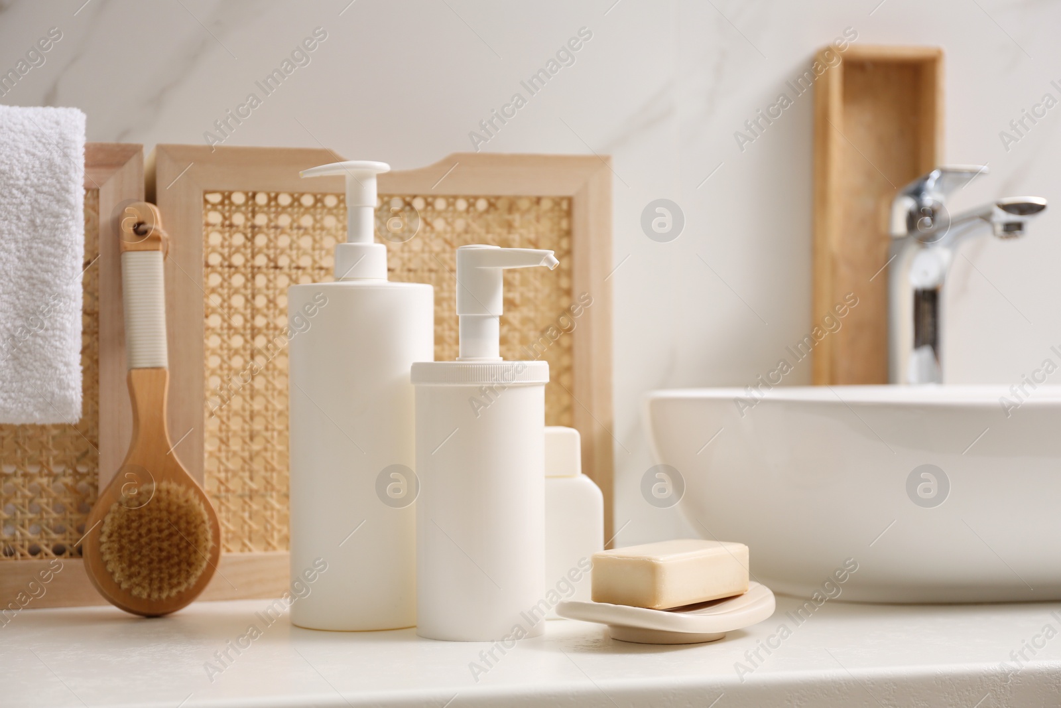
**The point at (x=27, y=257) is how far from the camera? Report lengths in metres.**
It's 0.777 metres away.

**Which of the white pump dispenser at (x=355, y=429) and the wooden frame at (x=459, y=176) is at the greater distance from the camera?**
That's the wooden frame.

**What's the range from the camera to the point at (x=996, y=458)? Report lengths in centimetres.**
72.0 centimetres or so.

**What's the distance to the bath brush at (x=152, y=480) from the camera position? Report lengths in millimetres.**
Roughly 786 millimetres from the viewpoint.

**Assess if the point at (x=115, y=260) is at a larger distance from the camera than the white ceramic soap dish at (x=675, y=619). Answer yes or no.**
Yes.

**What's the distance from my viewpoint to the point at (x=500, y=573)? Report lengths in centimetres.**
The camera is 69.6 centimetres from the point at (x=500, y=573).

